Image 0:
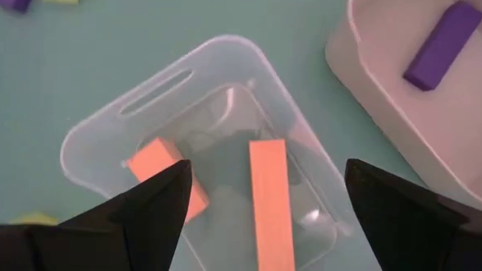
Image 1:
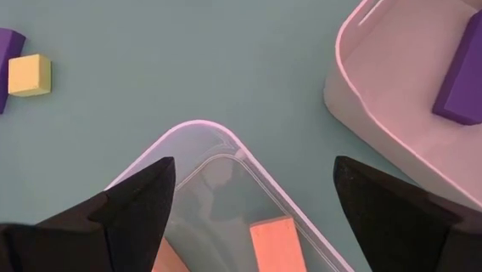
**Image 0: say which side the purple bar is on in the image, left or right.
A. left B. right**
B

